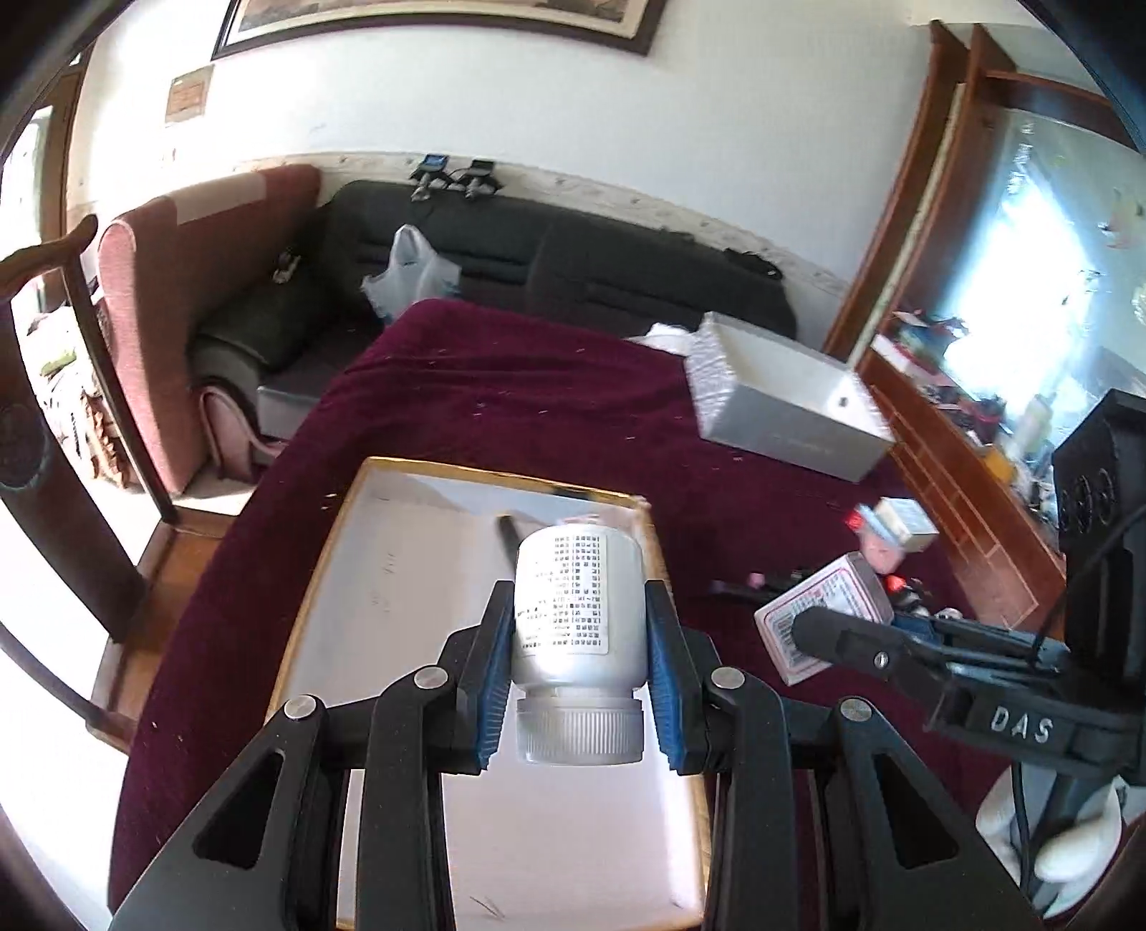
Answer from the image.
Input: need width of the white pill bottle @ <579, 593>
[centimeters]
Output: Approx. 3.0 cm.
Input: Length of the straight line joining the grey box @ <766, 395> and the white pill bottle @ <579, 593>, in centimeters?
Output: Approx. 45.2 cm.
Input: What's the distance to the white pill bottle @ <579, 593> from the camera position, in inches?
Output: Approx. 3.7 in.
